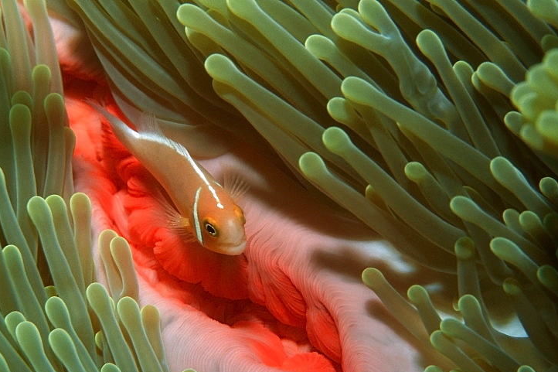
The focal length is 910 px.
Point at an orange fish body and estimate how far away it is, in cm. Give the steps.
Pixel: (185, 187)
Edge pixels: (97, 105), (243, 250)
Apparent size = √((243 - 97)² + (250 - 105)²) = 206 px
Actual size ≈ 6.5 cm
Distance from the camera = focal length × actual size / apparent size = 910 × 6.5 / 206 = 28.7 cm
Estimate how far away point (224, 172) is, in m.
0.296
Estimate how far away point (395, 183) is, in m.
0.245
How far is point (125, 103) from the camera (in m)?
0.306
